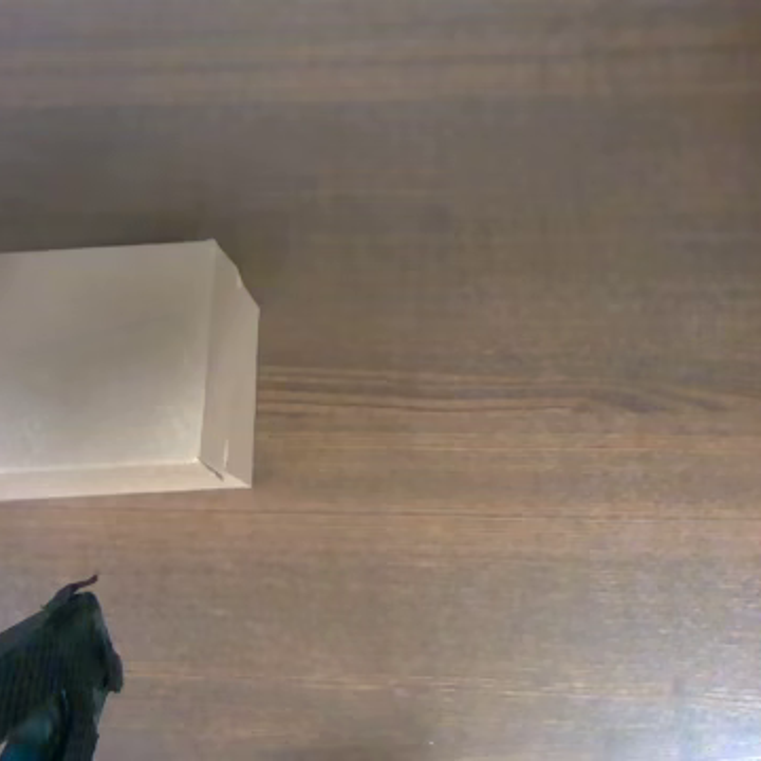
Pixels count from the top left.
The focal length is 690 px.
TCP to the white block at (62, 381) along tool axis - 27.1 cm
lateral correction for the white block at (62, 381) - left
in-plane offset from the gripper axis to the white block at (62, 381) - left by 21.6 cm, down by 8.8 cm
